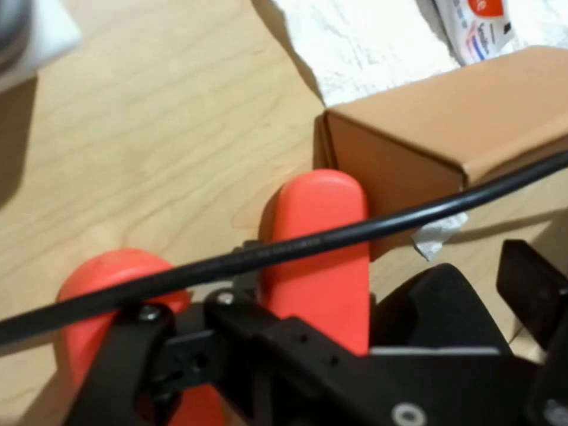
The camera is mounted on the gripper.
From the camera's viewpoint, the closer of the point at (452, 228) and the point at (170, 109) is the point at (170, 109).
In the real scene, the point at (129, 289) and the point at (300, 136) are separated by 9.1 cm, point to point.
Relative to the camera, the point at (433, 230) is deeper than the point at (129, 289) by 11.8 cm.
